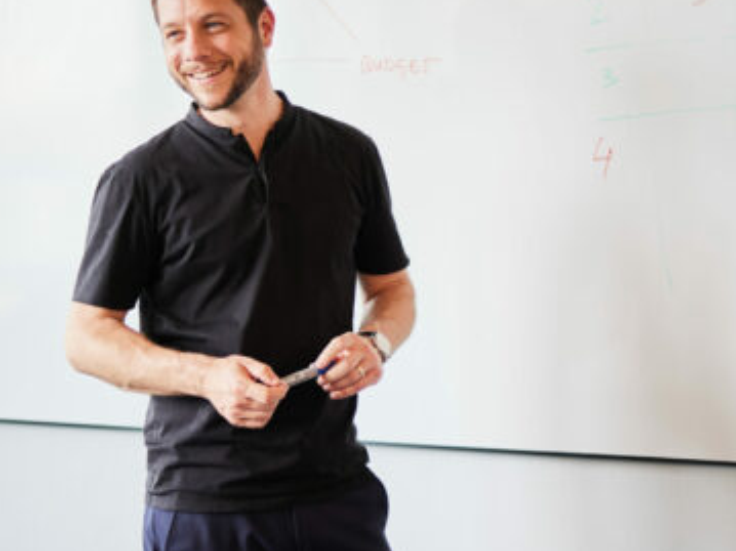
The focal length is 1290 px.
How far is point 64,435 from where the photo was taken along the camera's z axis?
2769 mm

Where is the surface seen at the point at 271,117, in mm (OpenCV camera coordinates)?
(-152, -253, 2090)

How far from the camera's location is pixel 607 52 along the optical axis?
2.35 metres

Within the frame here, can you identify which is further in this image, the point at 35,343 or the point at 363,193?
the point at 35,343

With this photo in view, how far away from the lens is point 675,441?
2341mm

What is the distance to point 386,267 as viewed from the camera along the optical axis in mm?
2212

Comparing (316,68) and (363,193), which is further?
(316,68)

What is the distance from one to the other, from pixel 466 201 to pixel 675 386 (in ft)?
1.72

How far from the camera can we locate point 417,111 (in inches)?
97.4

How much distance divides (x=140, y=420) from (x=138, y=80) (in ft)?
2.27

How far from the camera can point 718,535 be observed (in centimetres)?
234

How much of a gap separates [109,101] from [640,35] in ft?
3.56

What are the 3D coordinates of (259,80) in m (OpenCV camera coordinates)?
(-0.17, -0.31, 2.06)

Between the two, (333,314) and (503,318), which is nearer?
(333,314)

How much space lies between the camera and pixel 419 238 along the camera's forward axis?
2482 millimetres

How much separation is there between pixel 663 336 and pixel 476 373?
14.3 inches

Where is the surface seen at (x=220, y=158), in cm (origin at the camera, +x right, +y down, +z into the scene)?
(-23, -18, 201)

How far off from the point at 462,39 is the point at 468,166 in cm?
24

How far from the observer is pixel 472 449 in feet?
8.11

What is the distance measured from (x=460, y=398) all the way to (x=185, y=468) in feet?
2.22

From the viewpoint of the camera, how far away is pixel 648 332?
7.70 ft
